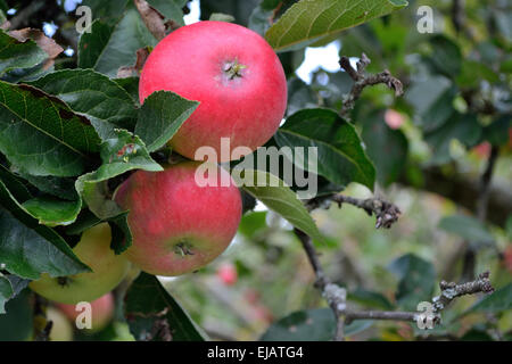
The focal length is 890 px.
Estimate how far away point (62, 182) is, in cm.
43.8
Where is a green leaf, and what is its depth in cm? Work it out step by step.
Position in the image: (92, 98)
Edge pixels: (47, 75), (134, 121)
Span in the image = sqrt((134 - 47)^2 + (121 - 75)^2) = 98 px
Physical span ≈ 5.0 cm
Depth = focal length * physical span / span in the image = 890 * 5.0 / 98 = 45.4 cm
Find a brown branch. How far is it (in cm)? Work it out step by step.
Position in the image: (397, 315)
Edge pixels: (315, 286), (493, 290)
Span in the image = sqrt((493 - 315)^2 + (290 - 286)^2) = 178 px
Physical span ≈ 10.8 cm
Depth = focal length * physical span / span in the image = 890 * 10.8 / 178 = 54.0 cm
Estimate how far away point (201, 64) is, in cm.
44.0
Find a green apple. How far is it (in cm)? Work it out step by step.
Position in the image: (87, 280)
Edge pixels: (50, 299), (113, 251)
Span in the image = sqrt((113 - 50)^2 + (299 - 251)^2) = 79 px
Physical span ≈ 4.5 cm
Depth = focal length * physical span / span in the image = 890 * 4.5 / 79 = 50.7 cm
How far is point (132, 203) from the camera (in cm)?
45.4
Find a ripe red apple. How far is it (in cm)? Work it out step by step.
Position in the image: (219, 85)
Edge pixels: (160, 41), (277, 129)
Span in the image = sqrt((277 - 160)^2 + (129 - 41)^2) = 146 px
Physical span ≈ 7.3 cm
Depth = focal length * physical span / span in the image = 890 * 7.3 / 146 = 44.5 cm
